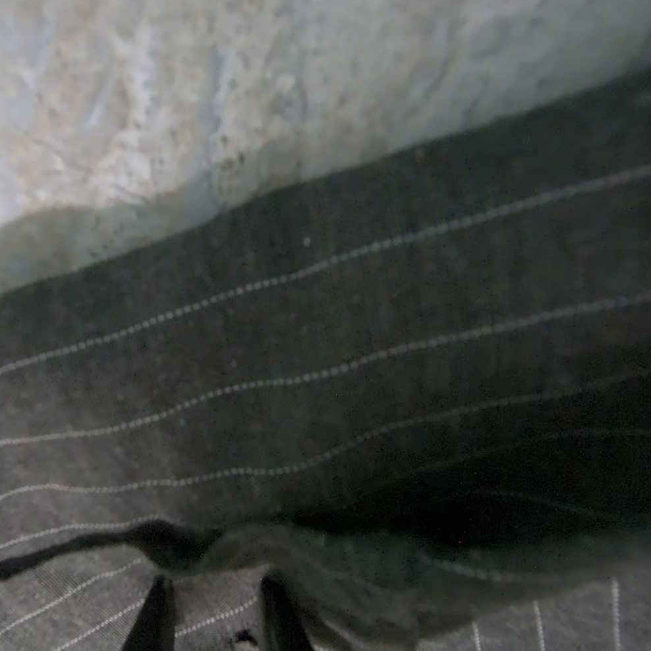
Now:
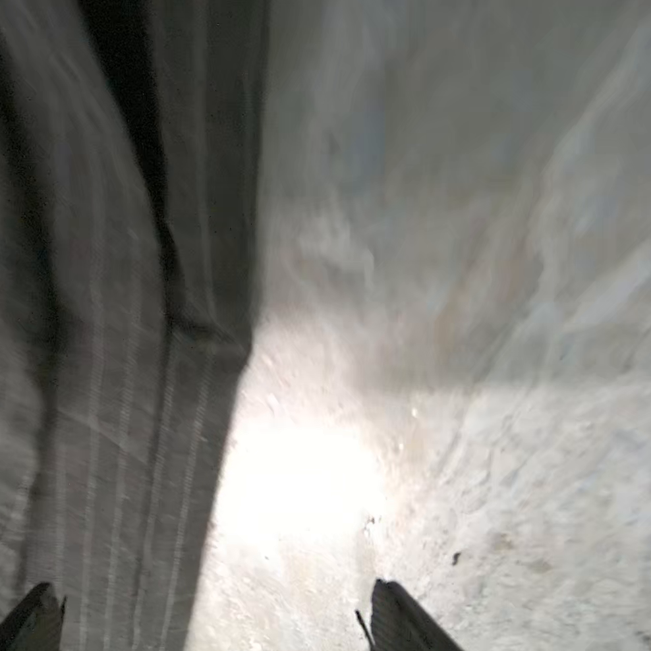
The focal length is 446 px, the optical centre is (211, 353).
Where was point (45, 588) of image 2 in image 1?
on the gripper
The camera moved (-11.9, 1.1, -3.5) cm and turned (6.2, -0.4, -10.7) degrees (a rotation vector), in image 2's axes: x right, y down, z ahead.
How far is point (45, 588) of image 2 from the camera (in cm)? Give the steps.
In image 1: it moves with the camera, so can't triangulate
Depth: about 9.0 cm
